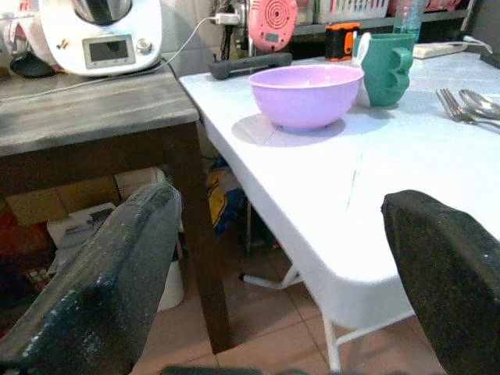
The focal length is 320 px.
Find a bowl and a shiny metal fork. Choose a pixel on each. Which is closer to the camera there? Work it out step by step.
Bowl: at (301, 97), depth ≈ 34.0 cm
Shiny metal fork: at (457, 112), depth ≈ 40.4 cm
Depths: 34.0 < 40.4
Closer to the camera: bowl
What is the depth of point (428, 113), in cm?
43.1
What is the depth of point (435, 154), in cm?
33.0
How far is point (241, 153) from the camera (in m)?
0.37
